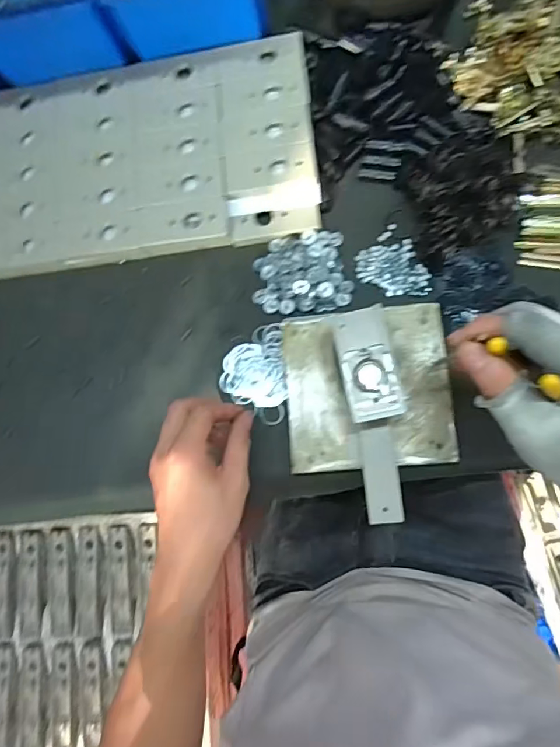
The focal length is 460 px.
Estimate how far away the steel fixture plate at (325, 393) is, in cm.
43.1
